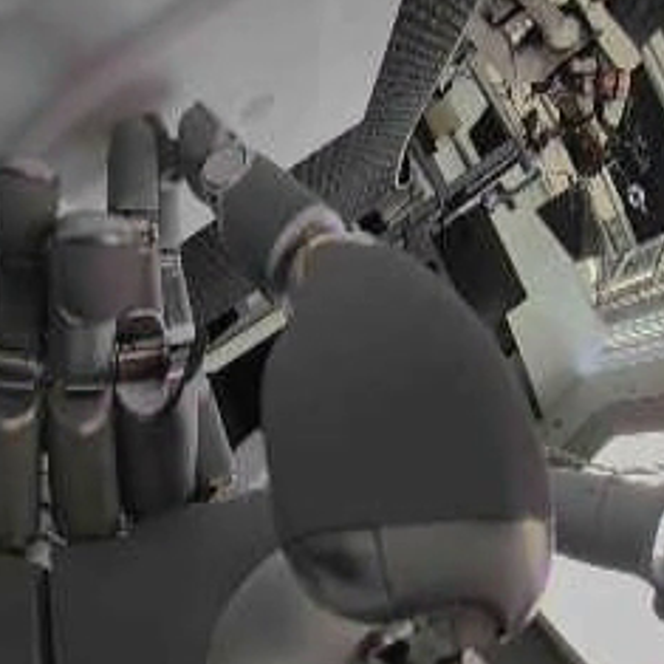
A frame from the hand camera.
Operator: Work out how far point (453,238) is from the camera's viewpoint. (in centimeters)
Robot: About 126.3 cm.
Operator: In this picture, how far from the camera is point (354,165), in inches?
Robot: Approximately 14.0 in.
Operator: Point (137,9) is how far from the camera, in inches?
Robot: Depth: 2.9 in.
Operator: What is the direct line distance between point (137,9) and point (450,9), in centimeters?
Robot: I get 19.7 cm.
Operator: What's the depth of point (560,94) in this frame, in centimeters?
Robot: It's roughly 225.0 cm from the lens.
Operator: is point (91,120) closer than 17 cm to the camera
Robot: Yes
